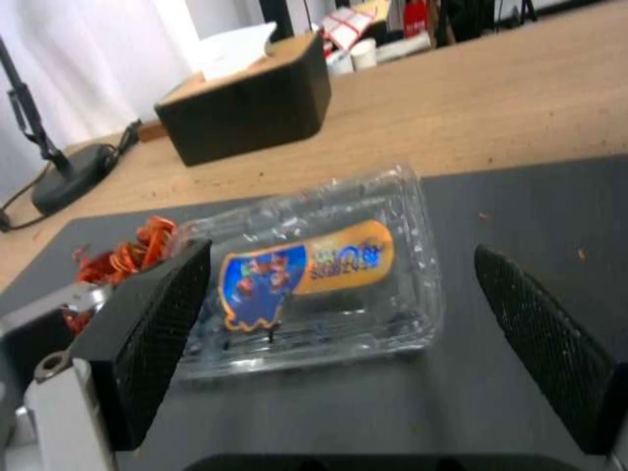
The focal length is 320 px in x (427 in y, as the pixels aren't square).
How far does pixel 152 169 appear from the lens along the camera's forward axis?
0.53 m

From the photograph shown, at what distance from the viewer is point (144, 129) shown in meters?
0.62

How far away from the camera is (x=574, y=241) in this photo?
0.21 meters

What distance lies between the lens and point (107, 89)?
2.126ft

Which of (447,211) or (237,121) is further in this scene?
(237,121)

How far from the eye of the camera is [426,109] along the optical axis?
0.37 meters

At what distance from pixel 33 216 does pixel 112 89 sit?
0.761 feet

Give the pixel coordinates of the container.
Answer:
[314, 281]

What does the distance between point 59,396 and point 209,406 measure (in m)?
0.17

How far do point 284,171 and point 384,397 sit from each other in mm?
252

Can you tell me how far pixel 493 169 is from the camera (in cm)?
27.5

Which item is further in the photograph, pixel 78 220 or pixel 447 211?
pixel 78 220

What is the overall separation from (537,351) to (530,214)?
18.0cm

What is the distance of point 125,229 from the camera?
1.411 feet

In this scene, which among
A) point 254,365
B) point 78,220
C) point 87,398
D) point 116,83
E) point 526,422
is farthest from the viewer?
point 116,83

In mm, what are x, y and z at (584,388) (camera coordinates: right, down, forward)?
(61, 26, 72)

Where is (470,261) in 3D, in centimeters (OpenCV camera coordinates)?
(11.1, 1.3, 22.6)

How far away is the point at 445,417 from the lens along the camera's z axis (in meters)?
0.17
